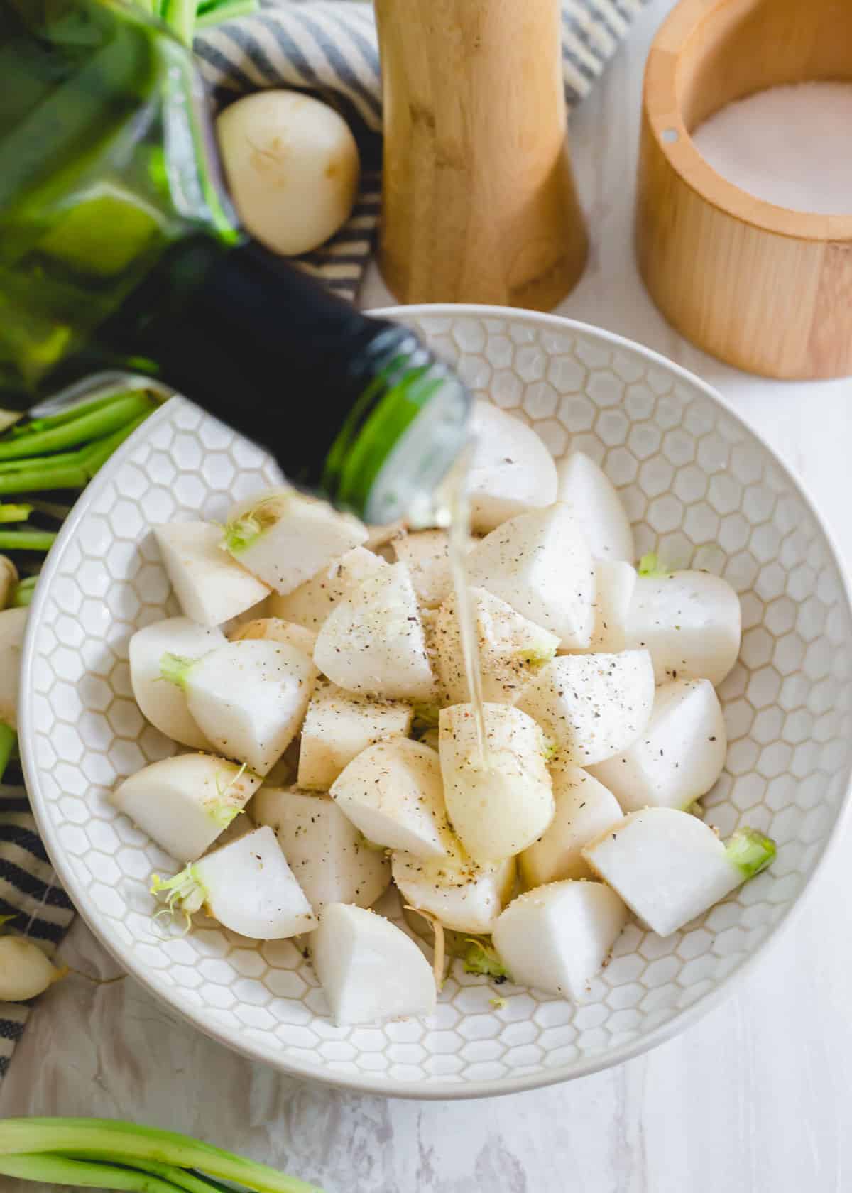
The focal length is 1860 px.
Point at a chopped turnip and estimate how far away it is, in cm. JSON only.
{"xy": [674, 865], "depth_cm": 52.9}
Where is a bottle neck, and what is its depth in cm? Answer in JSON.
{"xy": [299, 376], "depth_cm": 37.2}
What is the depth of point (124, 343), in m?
0.407
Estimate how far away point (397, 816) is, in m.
0.521
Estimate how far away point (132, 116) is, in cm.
40.5
